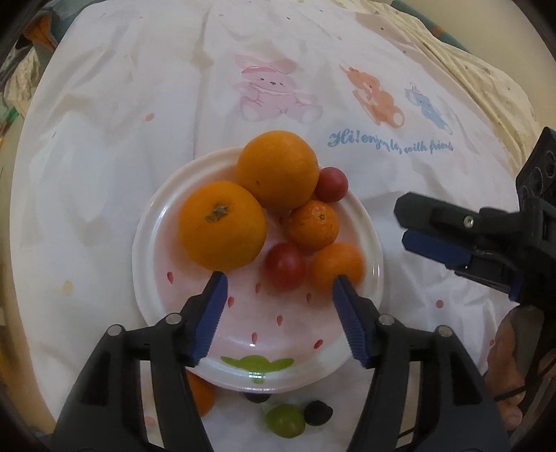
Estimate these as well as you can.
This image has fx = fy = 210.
how far away is the white cartoon-print cloth at pixel (x=278, y=87) from the small tomato at pixel (x=331, y=184)
Measure in m.
=> I'd say 0.164 m.
Tell me the distance from the viewpoint to the red tomato at pixel (x=285, y=266). Measure in m.
=> Depth: 0.148 m.
Distance from camera to the point at (x=289, y=401): does it exceed 0.09 m?
=> yes
What distance separates the white plate at pixel (x=146, y=278) from the point at (x=333, y=148), in m?
=> 0.211 m or so.
Which is the more distant of the small tomato at pixel (x=331, y=184) and the white cartoon-print cloth at pixel (x=278, y=87)?
=> Looks like the white cartoon-print cloth.
Need to know the nearer one: the point at (x=333, y=148) or the mandarin at pixel (x=312, y=224).
=> the mandarin at pixel (x=312, y=224)
